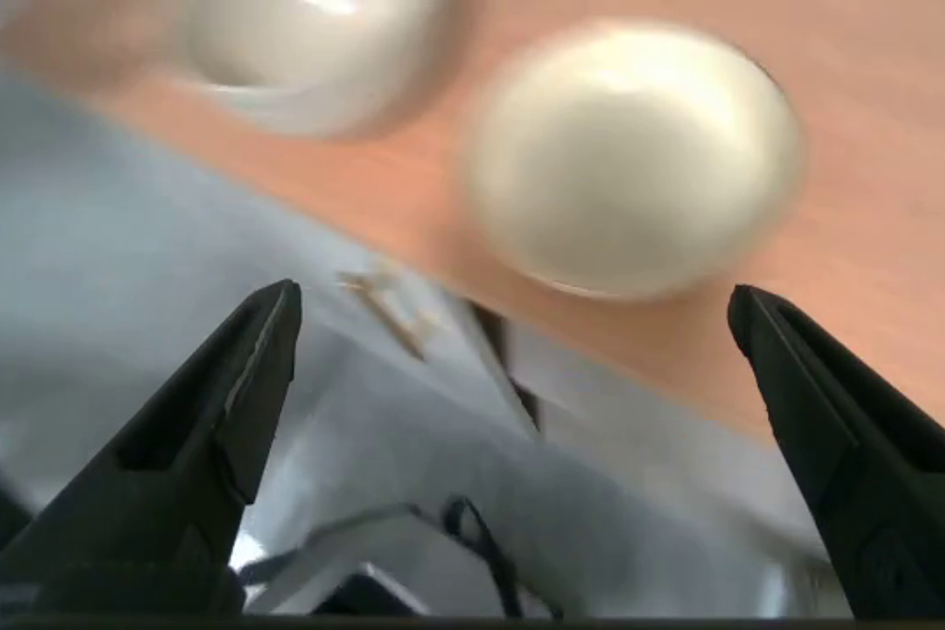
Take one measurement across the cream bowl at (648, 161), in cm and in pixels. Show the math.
Actual span ~ 15.7 cm
Edge pixels: (469, 145), (800, 175)
Span in pixels = sqrt((800 - 469)**2 + (175 - 145)**2) = 332 px
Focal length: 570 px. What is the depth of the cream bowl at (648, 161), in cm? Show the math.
Depth = focal length * actual span / span in pixels = 570 * 15.7 / 332 = 27.0 cm
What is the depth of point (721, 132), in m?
0.26
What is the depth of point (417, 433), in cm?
106.2
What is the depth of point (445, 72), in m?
0.33
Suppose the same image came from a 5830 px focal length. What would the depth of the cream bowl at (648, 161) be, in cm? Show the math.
Depth = focal length * actual span / span in pixels = 5830 * 15.7 / 332 = 275.7 cm
